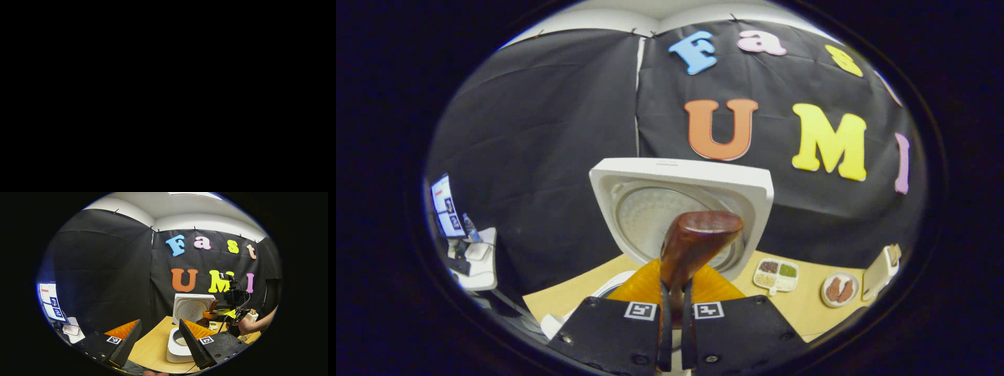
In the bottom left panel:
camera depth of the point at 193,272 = 35 inches
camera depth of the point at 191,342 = 3 inches
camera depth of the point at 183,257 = 36 inches
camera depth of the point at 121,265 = 26 inches
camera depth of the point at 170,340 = 12 inches
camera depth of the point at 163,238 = 38 inches
